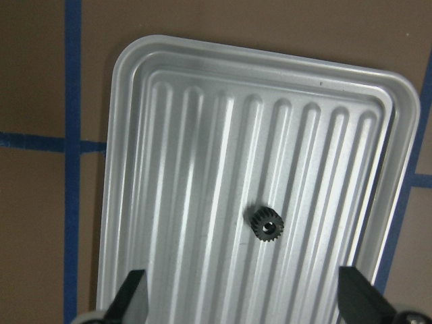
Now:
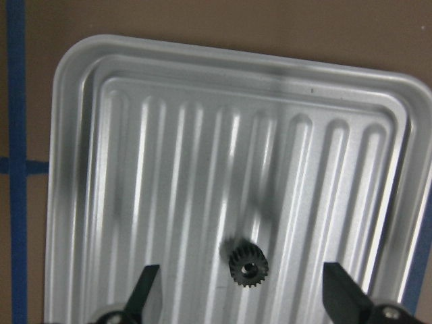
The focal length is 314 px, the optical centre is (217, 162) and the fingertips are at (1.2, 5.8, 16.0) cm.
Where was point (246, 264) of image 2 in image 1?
[265, 223]
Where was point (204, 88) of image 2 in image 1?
[235, 81]
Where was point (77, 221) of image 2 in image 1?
[125, 192]
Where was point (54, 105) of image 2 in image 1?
[112, 93]
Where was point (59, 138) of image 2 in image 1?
[115, 121]
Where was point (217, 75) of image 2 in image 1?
[245, 69]
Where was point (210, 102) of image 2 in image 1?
[240, 92]
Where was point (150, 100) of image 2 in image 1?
[190, 90]
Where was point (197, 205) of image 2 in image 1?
[226, 177]
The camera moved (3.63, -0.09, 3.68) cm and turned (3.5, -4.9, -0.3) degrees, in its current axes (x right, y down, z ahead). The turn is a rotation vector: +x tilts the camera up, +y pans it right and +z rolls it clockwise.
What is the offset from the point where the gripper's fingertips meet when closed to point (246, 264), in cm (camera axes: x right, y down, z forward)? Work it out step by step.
In image 1: (265, 223)
Lens distortion: small
Without the rotation = (265, 223) rotated by (-3.5, 4.9, 0.3) degrees = (293, 245)
Parallax in x = 293 - 246 = 47 px
Pixels from centre = 293 - 217 = 76 px
Depth = (focal length * move right - pixels from centre * move ahead) / parallax = (314 * 3.63 - 76 * 3.68) / 47 = (1139.82 - 279.68) / 47 = 860.14 / 47 = 18.3 cm
Right of the camera = (x - centre x) * depth / focal length = (246 - 217) * 18.3 / 314 = 1.7 cm
Down from the camera = (y - centre y) * depth / focal length = (264 - 162) * 18.3 / 314 = 5.9 cm
Offset = (right, down, depth) - fingertips = (1.7, 5.9, 18.3) - (1.2, 5.8, 16.0) = (0.5, 0.1, 2.3) cm
Would closing now pinch that exact spot? no
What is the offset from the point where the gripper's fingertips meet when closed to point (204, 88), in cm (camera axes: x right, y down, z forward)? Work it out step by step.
In image 1: (235, 81)
Lens distortion: small
Without the rotation = (235, 81) rotated by (-3.5, 4.9, 0.3) degrees = (262, 101)
Parallax in x = 262 - 204 = 58 px
Pixels from centre = 262 - 217 = 45 px
Depth = (focal length * move right - pixels from centre * move ahead) / parallax = (314 * 3.63 - 45 * 3.68) / 58 = (1139.82 - 165.6) / 58 = 974.22 / 58 = 16.8 cm
Right of the camera = (x - centre x) * depth / focal length = (204 - 217) * 16.8 / 314 = -0.7 cm
Down from the camera = (y - centre y) * depth / focal length = (88 - 162) * 16.8 / 314 = -4.0 cm
Offset = (right, down, depth) - fingertips = (-0.7, -4.0, 16.8) - (1.2, 5.8, 16.0) = (-1.9, -9.8, 0.8) cm
Would closing now pinch that exact spot? no
